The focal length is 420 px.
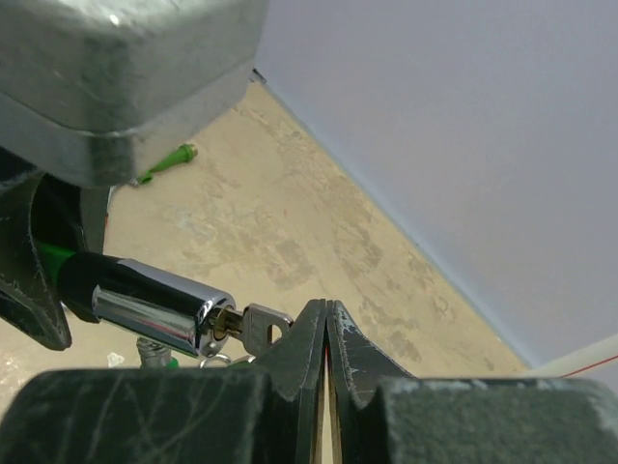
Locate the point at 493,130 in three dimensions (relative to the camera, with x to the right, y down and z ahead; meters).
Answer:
(0.295, -0.162, 0.653)

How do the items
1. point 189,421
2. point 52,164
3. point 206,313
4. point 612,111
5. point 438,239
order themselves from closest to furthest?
point 189,421 < point 52,164 < point 206,313 < point 612,111 < point 438,239

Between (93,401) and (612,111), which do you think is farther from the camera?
(612,111)

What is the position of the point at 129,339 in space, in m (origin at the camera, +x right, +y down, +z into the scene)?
(-0.201, 0.121, 0.479)

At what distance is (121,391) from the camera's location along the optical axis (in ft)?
0.108

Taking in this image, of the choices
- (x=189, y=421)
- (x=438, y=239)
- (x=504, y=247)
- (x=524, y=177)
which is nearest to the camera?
(x=189, y=421)

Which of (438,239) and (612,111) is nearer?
(612,111)

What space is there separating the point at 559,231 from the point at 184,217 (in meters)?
0.577

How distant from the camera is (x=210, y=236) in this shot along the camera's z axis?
605 millimetres

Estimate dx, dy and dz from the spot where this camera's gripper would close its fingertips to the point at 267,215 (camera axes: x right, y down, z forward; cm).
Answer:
(-7.1, -5.5, 52.8)

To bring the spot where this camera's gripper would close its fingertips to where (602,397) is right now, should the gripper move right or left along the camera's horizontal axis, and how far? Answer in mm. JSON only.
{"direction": "right", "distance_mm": 17}

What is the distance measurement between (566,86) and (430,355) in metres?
0.443

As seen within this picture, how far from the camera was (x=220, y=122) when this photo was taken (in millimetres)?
754

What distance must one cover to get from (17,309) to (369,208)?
68.4 centimetres

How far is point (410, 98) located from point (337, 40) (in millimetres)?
178

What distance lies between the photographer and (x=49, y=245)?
0.151 meters

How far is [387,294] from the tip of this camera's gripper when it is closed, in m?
0.563

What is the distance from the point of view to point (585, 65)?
54.7 centimetres

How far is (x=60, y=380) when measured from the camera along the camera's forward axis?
34 millimetres

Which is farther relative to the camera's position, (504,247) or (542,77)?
(504,247)

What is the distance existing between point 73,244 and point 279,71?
806 millimetres

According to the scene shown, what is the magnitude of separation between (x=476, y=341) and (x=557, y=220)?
0.245m

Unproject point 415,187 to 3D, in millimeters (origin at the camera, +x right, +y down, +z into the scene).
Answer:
(201, -84, 780)

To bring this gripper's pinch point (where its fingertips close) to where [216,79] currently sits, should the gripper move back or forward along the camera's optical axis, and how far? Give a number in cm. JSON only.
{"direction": "back", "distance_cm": 8.4}

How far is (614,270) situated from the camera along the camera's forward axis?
614 mm

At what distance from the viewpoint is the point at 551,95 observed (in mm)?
584

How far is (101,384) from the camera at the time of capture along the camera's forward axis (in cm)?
3.3
